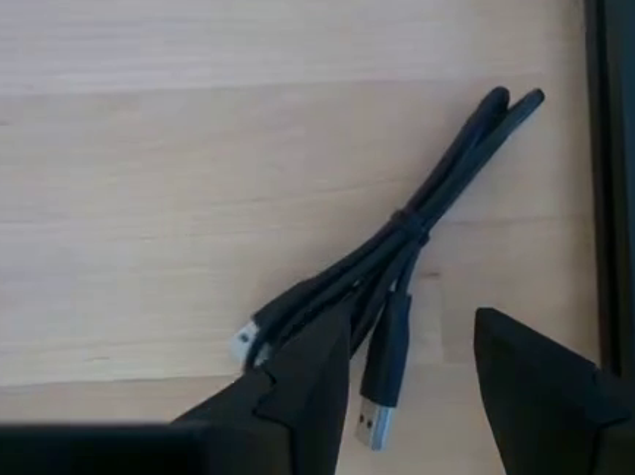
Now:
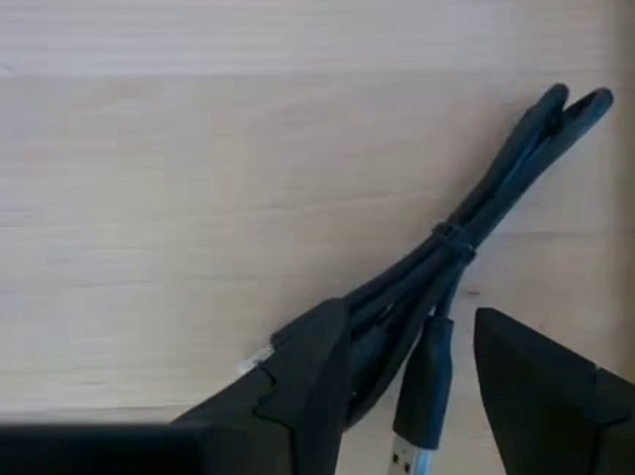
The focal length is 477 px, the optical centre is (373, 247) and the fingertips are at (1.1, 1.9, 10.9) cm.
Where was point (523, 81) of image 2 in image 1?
[473, 85]
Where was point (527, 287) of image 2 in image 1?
[481, 267]
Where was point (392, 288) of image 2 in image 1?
[357, 268]
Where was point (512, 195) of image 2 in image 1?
[460, 183]
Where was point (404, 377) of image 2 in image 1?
[370, 345]
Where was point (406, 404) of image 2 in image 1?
[371, 369]
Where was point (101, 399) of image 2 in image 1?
[100, 373]
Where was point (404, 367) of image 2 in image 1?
[370, 336]
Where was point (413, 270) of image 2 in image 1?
[374, 251]
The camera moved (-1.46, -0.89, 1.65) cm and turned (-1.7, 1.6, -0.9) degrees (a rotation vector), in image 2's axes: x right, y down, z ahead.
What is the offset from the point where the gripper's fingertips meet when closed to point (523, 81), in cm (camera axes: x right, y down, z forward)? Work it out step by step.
Match in image 1: (473, 85)
Lens distortion: small
With the camera's turn undone = (473, 85) rotated by (1.7, -1.6, 0.9) degrees = (463, 72)
Disparity in x = 463 - 523 = -60 px
Pixels from centre = 463 - 373 = 90 px
Depth = (focal length × move right - pixels from centre × move ahead) / disparity = (477 × (-1.46) - 90 × 1.65) / (-60) = (-696.42 - 148.5) / (-60) = -844.92 / (-60) = 14.1 cm
Right of the camera = (x - centre x) × depth / focal length = (523 - 373) × 14.1 / 477 = 4.4 cm
Down from the camera = (y - centre y) × depth / focal length = (81 - 247) × 14.1 / 477 = -4.9 cm
From the fingertips = (right, down, depth) - fingertips = (4.4, -4.9, 14.1) - (1.1, 1.9, 10.9) = (3.3, -6.8, 3.2) cm
Between the fingers? no
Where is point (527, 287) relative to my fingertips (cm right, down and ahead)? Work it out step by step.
Match in image 1: (481, 267)
Lens distortion: small
With the camera's turn undone = (481, 267) rotated by (1.7, -1.6, 0.9) degrees = (467, 254)
Disparity in x = 467 - 527 = -60 px
Pixels from centre = 467 - 373 = 94 px
Depth = (focal length × move right - pixels from centre × move ahead) / disparity = (477 × (-1.46) - 94 × 1.65) / (-60) = (-696.42 - 155.1) / (-60) = -851.52 / (-60) = 14.2 cm
Right of the camera = (x - centre x) × depth / focal length = (527 - 373) × 14.2 / 477 = 4.6 cm
Down from the camera = (y - centre y) × depth / focal length = (287 - 247) × 14.2 / 477 = 1.2 cm
From the fingertips = (right, down, depth) - fingertips = (4.6, 1.2, 14.2) - (1.1, 1.9, 10.9) = (3.5, -0.7, 3.3) cm
Between the fingers? no
